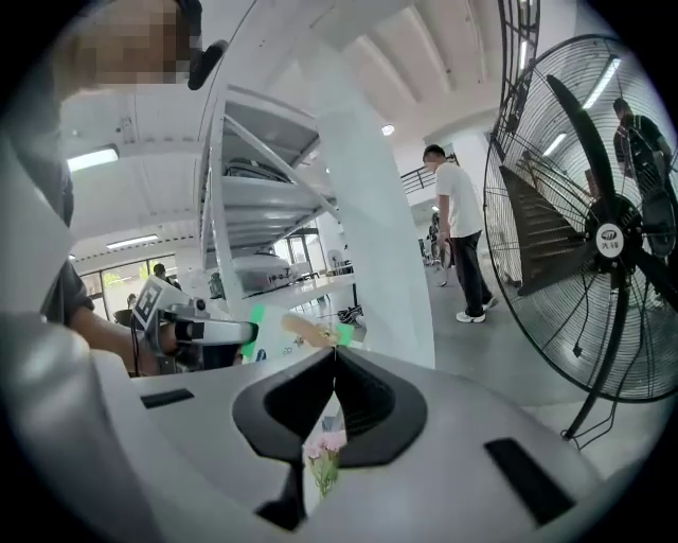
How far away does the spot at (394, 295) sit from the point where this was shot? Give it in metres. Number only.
0.548
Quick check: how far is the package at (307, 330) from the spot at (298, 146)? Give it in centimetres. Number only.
108.7
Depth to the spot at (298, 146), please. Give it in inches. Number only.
33.1
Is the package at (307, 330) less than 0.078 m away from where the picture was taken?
Nope
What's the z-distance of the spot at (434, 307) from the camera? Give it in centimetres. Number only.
191.1
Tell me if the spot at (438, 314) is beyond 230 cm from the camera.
Nope
